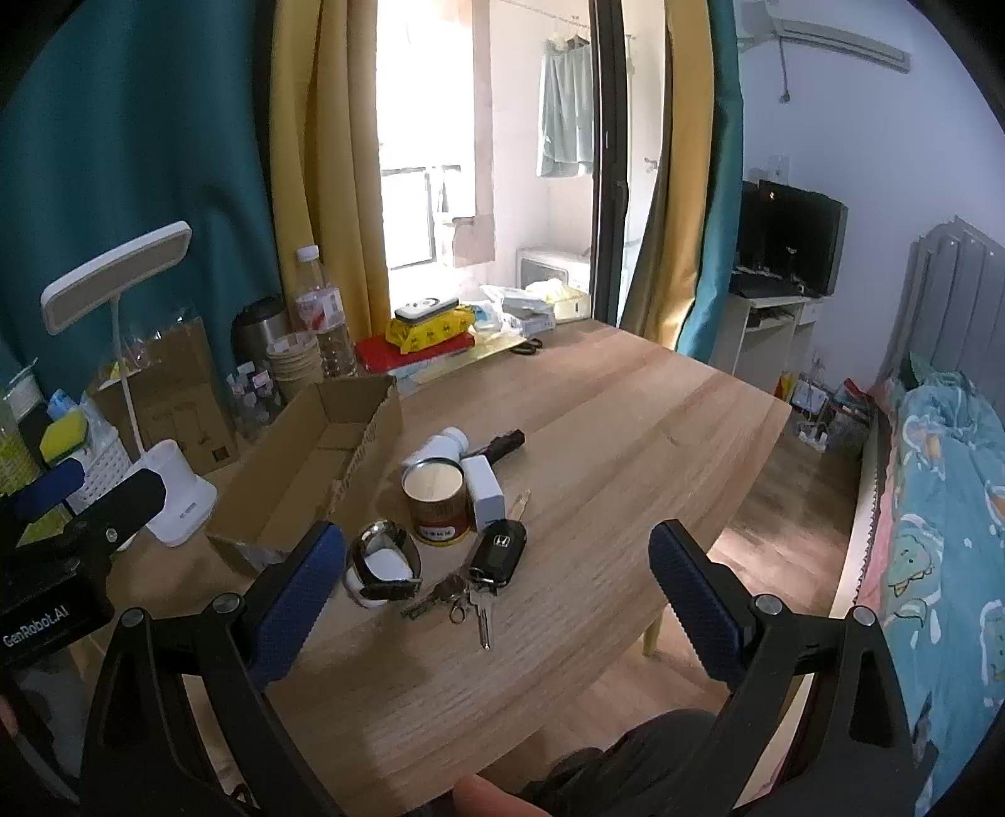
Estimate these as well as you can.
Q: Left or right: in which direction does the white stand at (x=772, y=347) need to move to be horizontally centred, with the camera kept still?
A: Left
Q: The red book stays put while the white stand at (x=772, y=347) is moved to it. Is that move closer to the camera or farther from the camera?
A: Closer
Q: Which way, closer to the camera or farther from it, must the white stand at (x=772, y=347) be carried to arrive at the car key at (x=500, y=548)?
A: Closer
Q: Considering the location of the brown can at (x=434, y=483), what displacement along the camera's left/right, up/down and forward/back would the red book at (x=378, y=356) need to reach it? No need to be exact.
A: Right 13 cm, down 15 cm, back 26 cm
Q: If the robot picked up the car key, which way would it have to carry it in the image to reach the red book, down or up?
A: Up
